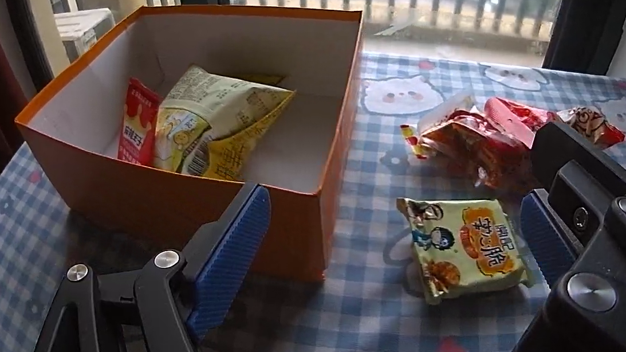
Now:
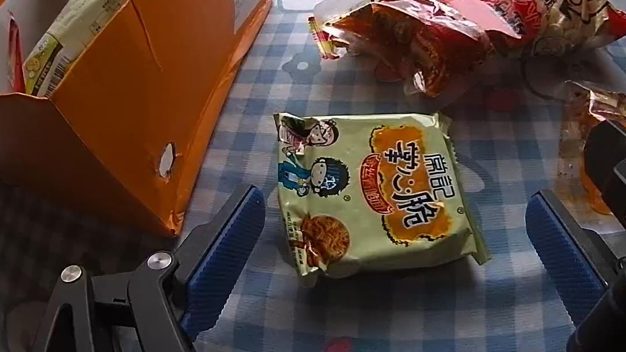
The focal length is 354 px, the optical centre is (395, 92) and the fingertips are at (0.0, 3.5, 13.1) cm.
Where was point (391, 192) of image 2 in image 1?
[479, 247]
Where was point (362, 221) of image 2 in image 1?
[465, 264]
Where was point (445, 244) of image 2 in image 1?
[511, 275]
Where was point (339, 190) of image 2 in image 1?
[450, 246]
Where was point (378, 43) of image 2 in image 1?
[454, 150]
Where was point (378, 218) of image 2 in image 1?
[474, 262]
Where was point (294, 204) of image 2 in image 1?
[423, 255]
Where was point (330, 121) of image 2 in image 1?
[437, 204]
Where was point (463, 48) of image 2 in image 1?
[510, 156]
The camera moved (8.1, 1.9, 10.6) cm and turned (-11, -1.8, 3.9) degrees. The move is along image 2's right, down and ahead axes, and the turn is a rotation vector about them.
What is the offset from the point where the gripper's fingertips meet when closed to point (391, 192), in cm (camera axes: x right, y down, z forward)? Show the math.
Match in image 1: (479, 247)
Lens distortion: too large to triangulate
Estimated depth ~ 15.7 cm
Right of the camera ~ -0.2 cm
Down from the camera ~ 4.6 cm
From the fingertips = (right, down, depth) - fingertips = (-0.2, 4.6, 15.7) - (0.0, 3.5, 13.1) = (-0.2, 1.1, 2.6) cm
Between the fingers? no
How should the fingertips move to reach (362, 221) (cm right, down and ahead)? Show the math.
Match in image 1: (465, 264)
Lens distortion: too large to triangulate
Estimated depth ~ 14.7 cm
Right of the camera ~ -1.4 cm
Down from the camera ~ 5.6 cm
From the fingertips = (right, down, depth) - fingertips = (-1.4, 5.6, 14.7) - (0.0, 3.5, 13.1) = (-1.4, 2.1, 1.6) cm
Between the fingers? no
